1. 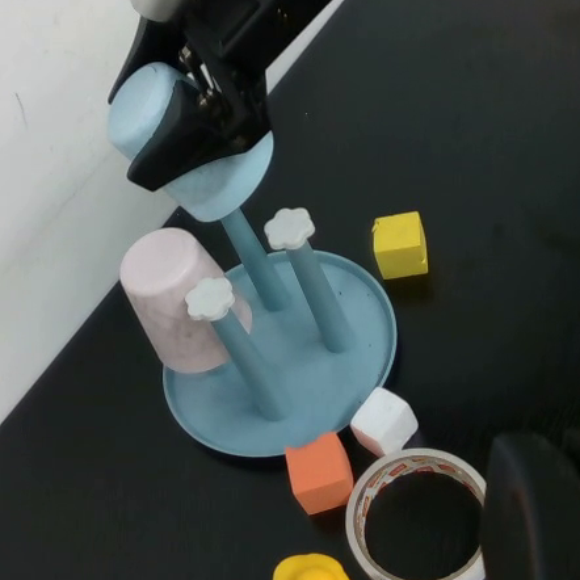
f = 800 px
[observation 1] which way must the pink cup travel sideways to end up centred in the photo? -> right
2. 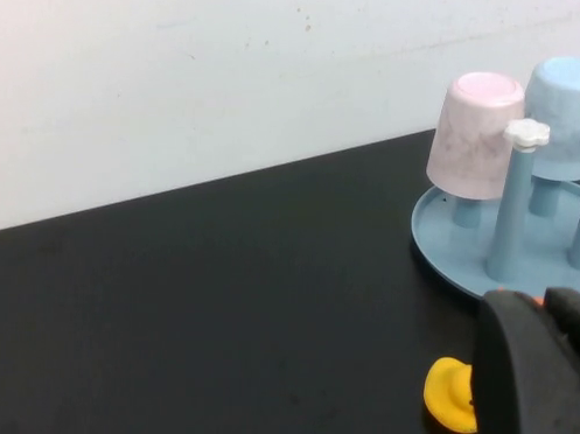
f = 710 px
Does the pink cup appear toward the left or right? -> right
